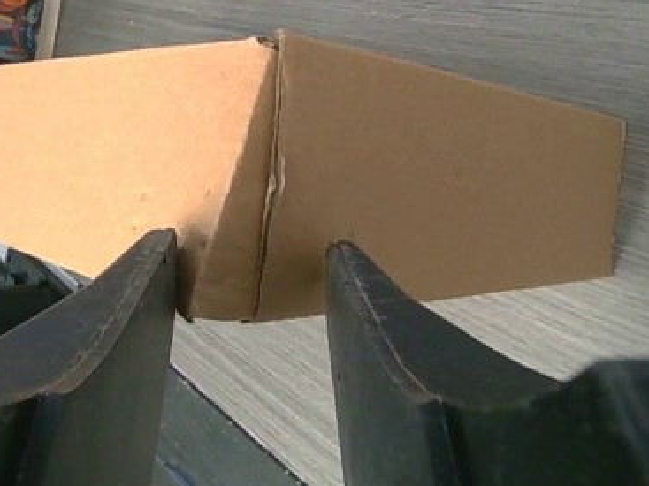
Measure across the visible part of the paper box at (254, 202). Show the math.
Actual size ≈ 6.0 cm
Edges: (236, 41), (267, 318)
Size in pixels = √((267 − 236)² + (318 − 41)²) = 279 px
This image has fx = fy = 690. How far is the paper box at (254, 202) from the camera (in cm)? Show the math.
Depth = focal length × actual size ÷ size in pixels = 690 × 6.0 ÷ 279 = 14.8 cm
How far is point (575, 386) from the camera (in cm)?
4.0
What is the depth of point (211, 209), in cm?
14.1
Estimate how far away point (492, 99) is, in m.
0.195
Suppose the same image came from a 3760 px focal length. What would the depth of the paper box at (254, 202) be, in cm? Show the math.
Depth = focal length × actual size ÷ size in pixels = 3760 × 6.0 ÷ 279 = 80.9 cm
